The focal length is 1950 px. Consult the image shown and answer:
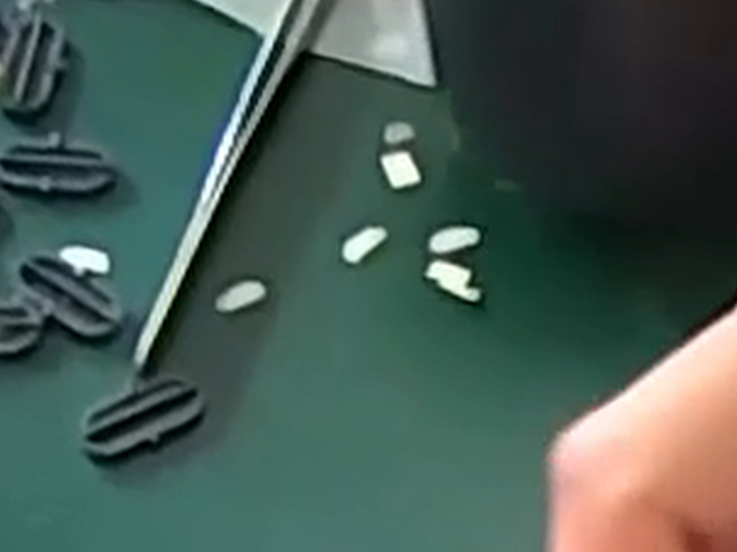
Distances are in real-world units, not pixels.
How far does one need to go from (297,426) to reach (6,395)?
45 millimetres

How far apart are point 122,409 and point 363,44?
8.1cm

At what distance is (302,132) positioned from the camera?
326 mm

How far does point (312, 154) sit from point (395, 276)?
1.08 inches

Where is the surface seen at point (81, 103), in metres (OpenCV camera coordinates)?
(-0.048, -0.029, 0.328)

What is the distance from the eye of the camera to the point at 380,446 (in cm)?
29.6

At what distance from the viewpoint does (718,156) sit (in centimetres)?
31.3

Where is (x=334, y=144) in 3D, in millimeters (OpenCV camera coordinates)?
(-6, -22, 325)

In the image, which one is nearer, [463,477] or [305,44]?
[463,477]

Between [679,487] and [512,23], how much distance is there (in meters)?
0.12

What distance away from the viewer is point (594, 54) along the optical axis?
31.4 cm

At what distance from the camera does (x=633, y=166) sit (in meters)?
0.31

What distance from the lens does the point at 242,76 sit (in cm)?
33.1

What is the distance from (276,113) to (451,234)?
3.9cm

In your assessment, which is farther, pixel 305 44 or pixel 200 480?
pixel 305 44

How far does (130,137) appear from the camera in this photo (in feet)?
1.06

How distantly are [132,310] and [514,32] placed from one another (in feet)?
0.25

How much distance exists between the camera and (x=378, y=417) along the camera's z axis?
0.30 meters

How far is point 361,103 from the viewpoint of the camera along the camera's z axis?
1.079ft

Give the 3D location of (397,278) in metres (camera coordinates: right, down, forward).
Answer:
(0.005, 0.000, 0.311)
